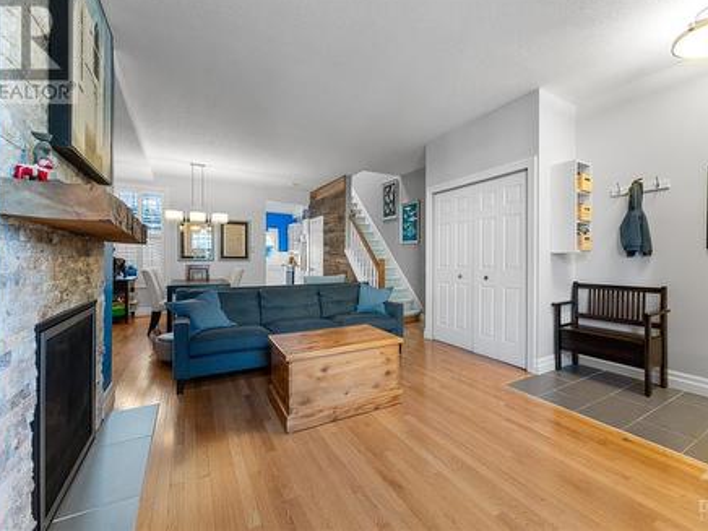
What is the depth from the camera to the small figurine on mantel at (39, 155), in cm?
118.0
